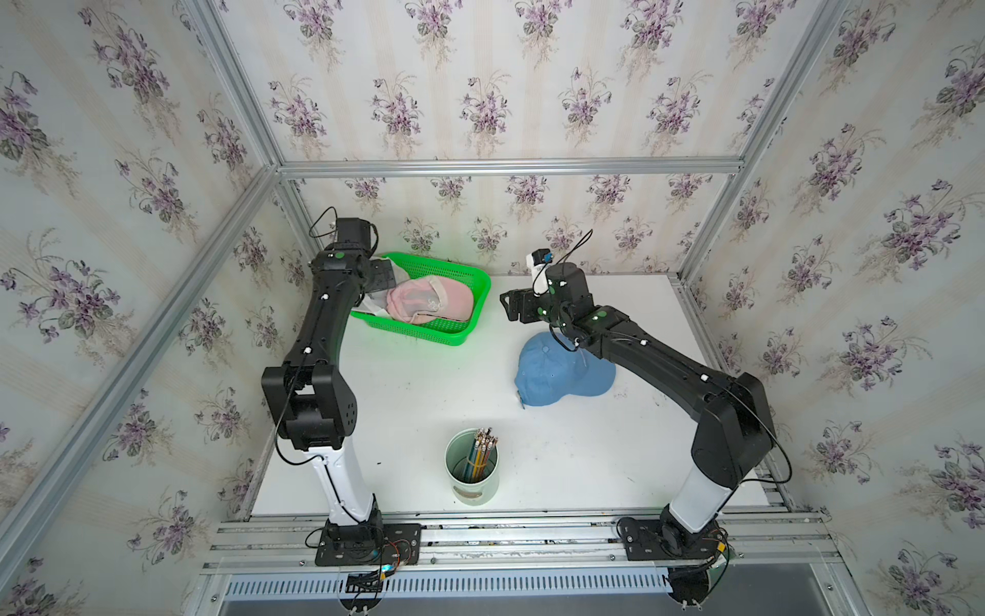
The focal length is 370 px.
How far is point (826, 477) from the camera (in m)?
0.775
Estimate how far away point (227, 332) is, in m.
0.800
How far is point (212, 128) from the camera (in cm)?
76.0
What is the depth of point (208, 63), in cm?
74.8
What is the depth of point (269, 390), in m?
0.482
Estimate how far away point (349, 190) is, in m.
1.036
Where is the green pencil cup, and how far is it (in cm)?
(482, 492), 78.7 cm
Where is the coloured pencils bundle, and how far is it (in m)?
(485, 441), 0.699 m
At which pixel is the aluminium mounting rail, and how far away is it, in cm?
(515, 541), 75.8 cm
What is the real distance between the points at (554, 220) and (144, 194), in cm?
91.7
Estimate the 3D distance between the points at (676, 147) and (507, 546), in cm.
101.5
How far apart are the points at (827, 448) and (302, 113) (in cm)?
136.6
